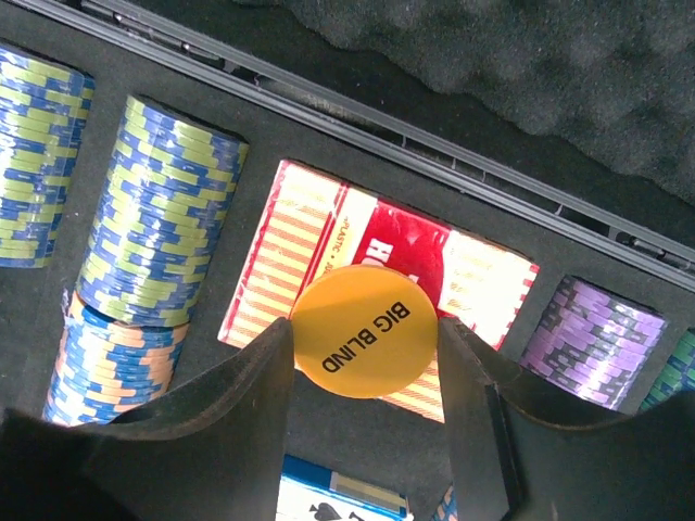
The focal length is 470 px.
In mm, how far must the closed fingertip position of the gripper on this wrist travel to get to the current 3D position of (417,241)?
31

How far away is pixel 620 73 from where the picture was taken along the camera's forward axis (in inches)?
5.07

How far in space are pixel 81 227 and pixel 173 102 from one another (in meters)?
0.05

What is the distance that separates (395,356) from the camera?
149mm

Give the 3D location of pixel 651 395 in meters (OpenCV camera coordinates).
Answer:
(0.114, 0.051, 0.169)

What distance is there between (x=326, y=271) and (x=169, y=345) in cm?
6.1

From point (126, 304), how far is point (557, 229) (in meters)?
0.14

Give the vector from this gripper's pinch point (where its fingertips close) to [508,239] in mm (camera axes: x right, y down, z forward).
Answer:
(48, -28, 8)

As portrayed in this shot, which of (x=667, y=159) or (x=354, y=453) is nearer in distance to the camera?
(x=667, y=159)

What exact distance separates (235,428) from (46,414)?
0.420 feet

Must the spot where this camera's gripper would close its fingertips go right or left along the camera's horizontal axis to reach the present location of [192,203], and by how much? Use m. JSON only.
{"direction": "left", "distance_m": 0.054}

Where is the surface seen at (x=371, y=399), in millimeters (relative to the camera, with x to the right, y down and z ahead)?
(9, 52, 174)

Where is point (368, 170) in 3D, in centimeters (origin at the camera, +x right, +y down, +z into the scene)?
(0.7, -2.9, 15.4)

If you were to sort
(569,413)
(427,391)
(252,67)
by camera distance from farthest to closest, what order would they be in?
(427,391), (252,67), (569,413)

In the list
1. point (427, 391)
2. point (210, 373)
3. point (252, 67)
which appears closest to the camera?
point (210, 373)

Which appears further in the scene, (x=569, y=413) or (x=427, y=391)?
(x=427, y=391)

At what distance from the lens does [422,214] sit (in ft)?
0.49

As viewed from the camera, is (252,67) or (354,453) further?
(354,453)

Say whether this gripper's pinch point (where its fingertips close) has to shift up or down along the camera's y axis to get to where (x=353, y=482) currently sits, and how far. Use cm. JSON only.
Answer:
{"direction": "down", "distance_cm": 6.6}

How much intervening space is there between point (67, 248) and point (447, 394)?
135 millimetres

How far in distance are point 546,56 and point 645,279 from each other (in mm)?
85

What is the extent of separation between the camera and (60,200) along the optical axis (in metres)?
0.16

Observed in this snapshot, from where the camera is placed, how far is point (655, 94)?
12.9cm

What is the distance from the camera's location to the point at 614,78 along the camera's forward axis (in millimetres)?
130

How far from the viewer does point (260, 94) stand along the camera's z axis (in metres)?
0.15

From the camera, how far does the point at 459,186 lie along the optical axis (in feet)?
0.50

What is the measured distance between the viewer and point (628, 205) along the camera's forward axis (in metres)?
0.15
